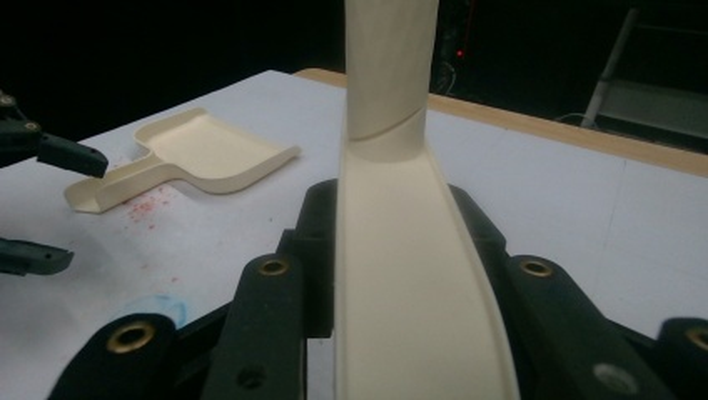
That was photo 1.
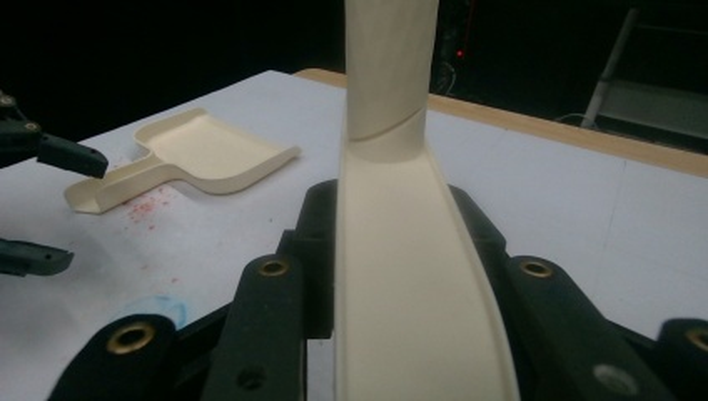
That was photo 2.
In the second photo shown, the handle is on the left.
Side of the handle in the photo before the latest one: left.
